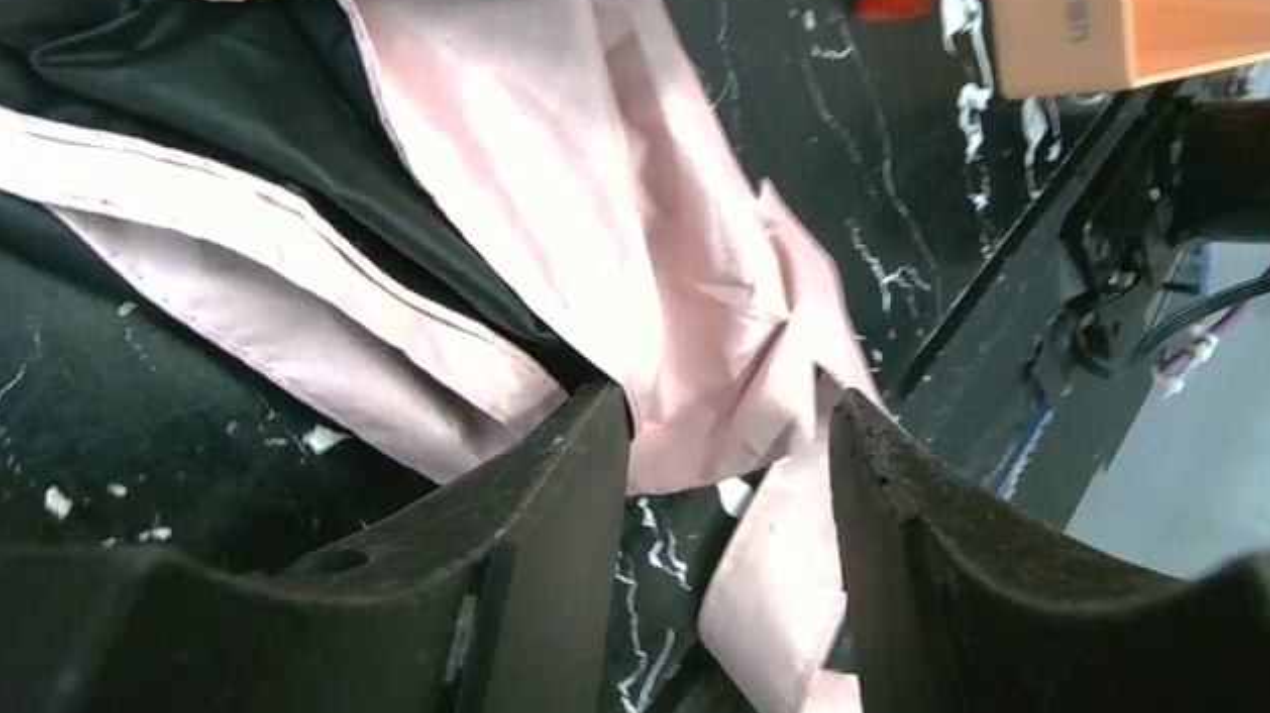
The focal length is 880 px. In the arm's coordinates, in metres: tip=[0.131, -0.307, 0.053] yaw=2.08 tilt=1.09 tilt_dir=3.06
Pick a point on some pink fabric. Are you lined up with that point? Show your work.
Pink fabric: pixel (554, 130)
Spot straight below the gripper: (586, 382)
Error right in the image: about -0.026 m
Error up in the image: about 0.046 m
Image right, in the arm's axes = (cos(yaw), sin(yaw)) = (cos(2.08), sin(2.08)) = (-0.487, 0.873)
Image up, in the arm's axes = (-sin(yaw), cos(yaw)) = (-0.873, -0.487)
Move = error right * image right + error up * image up = -0.026 * (-0.487, 0.873) + 0.046 * (-0.873, -0.487) = (-0.027, -0.045) m
Target = tip + move = (0.131, -0.307) + (-0.027, -0.045) = (0.104, -0.352) m
Distance to move = sqrt((-0.027)^2 + (-0.045)^2) = 0.052 m
Lined up (within 0.02 m)? 0.052 >= 0.02, so no
